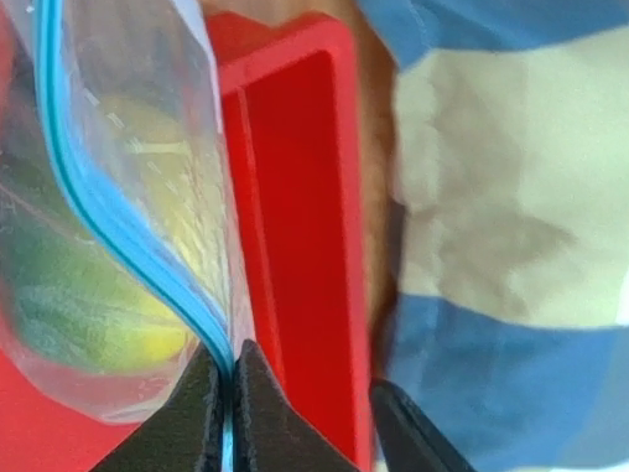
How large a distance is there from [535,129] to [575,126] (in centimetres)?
2.1

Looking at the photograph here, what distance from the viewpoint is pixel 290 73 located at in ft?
1.280

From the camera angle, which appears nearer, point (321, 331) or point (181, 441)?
point (181, 441)

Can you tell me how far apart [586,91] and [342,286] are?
0.165 meters

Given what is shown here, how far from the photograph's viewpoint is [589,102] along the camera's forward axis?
44.1 centimetres

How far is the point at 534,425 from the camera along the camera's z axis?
0.583 m

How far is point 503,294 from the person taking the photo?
20.70 inches

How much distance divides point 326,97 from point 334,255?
0.333ft

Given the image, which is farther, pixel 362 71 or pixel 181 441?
pixel 362 71

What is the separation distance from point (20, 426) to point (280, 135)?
0.222 m

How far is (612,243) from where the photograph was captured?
49.4cm

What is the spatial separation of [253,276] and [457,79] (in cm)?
17.5

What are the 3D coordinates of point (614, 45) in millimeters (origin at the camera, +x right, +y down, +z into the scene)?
(155, -99, 439)

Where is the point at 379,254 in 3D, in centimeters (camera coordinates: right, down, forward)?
(4.5, 1.4, 59.2)

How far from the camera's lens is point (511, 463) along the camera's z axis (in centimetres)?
61.4

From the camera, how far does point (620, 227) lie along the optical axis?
0.489 meters

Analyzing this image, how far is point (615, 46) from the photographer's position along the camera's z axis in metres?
0.439

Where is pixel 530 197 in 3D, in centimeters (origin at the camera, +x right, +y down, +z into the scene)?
(12.2, -2.2, 47.4)

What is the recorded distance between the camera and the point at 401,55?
1.394ft

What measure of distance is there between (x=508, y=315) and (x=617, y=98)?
157mm
